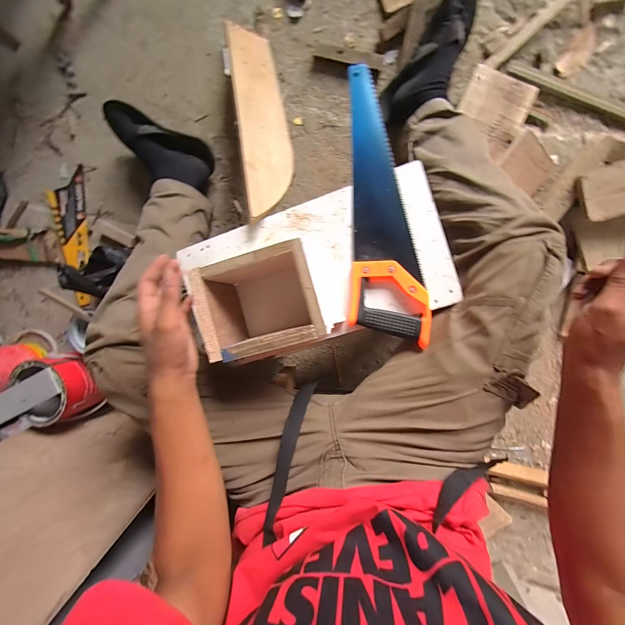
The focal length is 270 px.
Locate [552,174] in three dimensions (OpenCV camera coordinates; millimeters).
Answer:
(551, -317, 629)

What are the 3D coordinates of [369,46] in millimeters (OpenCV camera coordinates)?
(134, -630, 649)

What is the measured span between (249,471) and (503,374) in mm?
383

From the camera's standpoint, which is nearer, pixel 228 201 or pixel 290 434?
pixel 290 434

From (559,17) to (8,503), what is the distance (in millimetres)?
1481

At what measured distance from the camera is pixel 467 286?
41.5cm

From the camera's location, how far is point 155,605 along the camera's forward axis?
232 mm

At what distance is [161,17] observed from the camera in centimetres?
66.5

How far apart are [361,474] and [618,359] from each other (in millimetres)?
303

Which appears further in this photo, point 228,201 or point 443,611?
point 228,201

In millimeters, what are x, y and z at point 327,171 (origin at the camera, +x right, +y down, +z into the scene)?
(38, -356, 693)

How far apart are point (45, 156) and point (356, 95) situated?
2.768ft

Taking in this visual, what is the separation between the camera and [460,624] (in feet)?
0.659

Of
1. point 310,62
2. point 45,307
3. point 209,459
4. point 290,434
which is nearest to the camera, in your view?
point 209,459

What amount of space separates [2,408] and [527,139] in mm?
1305

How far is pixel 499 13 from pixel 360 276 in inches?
28.83

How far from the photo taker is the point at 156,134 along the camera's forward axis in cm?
60.1

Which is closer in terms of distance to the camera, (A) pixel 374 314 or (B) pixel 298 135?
(A) pixel 374 314

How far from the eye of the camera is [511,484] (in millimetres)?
676

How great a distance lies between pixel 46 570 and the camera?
0.409 m

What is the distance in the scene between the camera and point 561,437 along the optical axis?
0.324 meters

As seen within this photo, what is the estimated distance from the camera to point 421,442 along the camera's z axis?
37.5 centimetres

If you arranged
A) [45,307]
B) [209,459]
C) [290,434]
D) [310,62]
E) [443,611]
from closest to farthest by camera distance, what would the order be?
[443,611], [209,459], [290,434], [310,62], [45,307]
